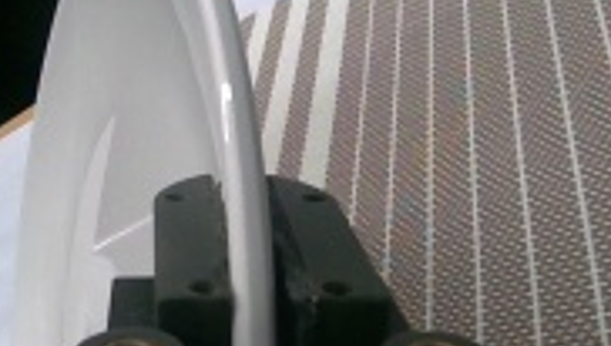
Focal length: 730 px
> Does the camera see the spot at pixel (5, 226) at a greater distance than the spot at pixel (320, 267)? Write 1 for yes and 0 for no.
1
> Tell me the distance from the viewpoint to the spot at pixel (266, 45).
Its depth is about 341 mm.
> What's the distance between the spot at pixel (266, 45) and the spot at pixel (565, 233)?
My estimate is 192 mm.
